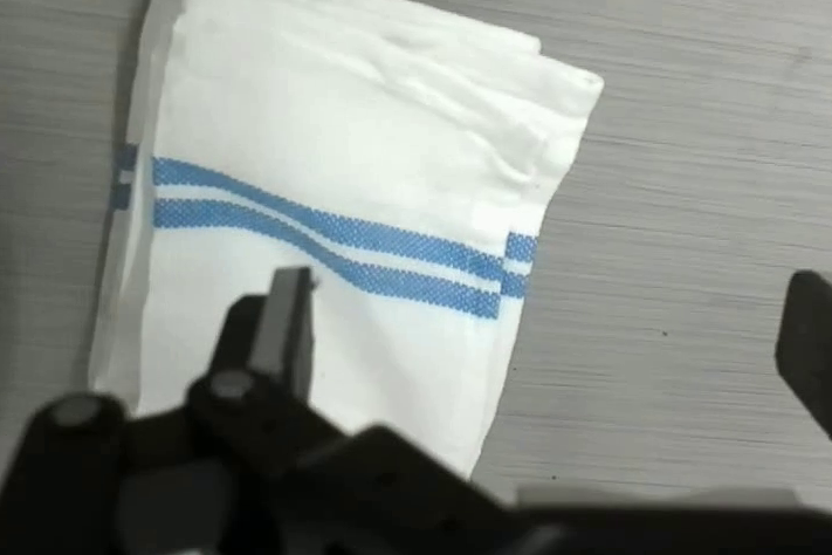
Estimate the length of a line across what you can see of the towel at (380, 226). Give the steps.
True size ≈ 14.7 cm
Edge pixels: (118, 171), (533, 258)
Apparent size = sqrt((533 - 118)^2 + (258 - 171)^2) = 424 px
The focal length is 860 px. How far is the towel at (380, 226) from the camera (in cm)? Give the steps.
Distance = focal length * true size / apparent size = 860 * 14.7 / 424 = 29.8 cm
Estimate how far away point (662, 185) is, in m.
0.325
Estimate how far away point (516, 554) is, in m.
0.080
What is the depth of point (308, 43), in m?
0.277
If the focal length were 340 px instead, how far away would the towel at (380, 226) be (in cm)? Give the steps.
Distance = focal length * true size / apparent size = 340 * 14.7 / 424 = 11.8 cm
